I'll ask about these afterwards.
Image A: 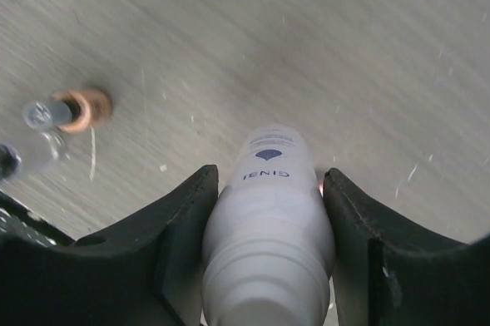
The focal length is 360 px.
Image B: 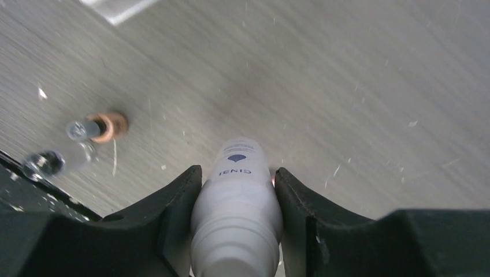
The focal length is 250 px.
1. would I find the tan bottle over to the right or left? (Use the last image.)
left
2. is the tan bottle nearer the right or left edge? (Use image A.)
left
